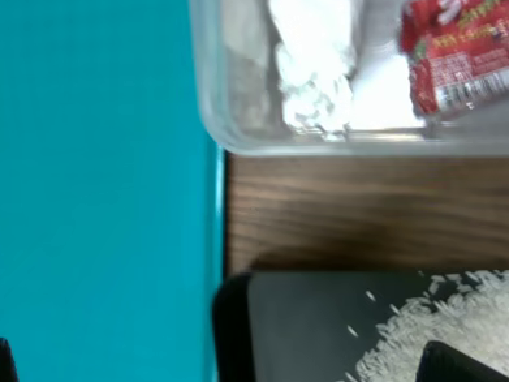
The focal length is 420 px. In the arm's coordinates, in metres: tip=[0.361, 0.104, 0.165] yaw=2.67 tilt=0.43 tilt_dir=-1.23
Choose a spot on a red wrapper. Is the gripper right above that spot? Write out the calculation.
Red wrapper: at (501, 31)
Going straight down, the gripper lands at: (304, 229)
Gap right in the image ≈ 0.088 m
Gap up in the image ≈ 0.102 m
Image right, in the arm's axes = (cos(yaw), sin(yaw)) = (cos(2.67), sin(2.67)) = (-0.891, 0.454)
Image up, in the arm's axes = (-sin(yaw), cos(yaw)) = (-0.454, -0.891)
Move = gap right × image right + gap up × image up = 0.088 × (-0.891, 0.454) + 0.102 × (-0.454, -0.891) = (-0.125, -0.051) m
Target = tip + move = (0.361, 0.104) + (-0.125, -0.051) = (0.236, 0.053) m
Length of the move = √((-0.125)² + (-0.051)²) = 0.135 m
Lined up (within 0.02 m)? 0.135 ≥ 0.02, so no
